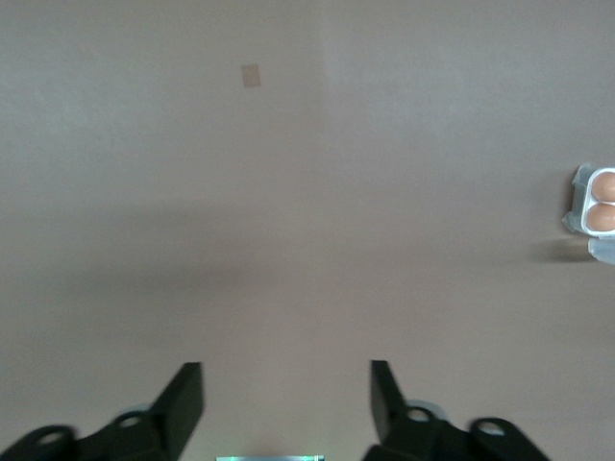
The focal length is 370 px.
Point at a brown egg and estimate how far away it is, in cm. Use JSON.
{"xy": [601, 215], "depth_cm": 52.5}
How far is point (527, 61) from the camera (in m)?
0.52
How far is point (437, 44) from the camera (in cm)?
50.7
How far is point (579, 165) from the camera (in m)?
0.55
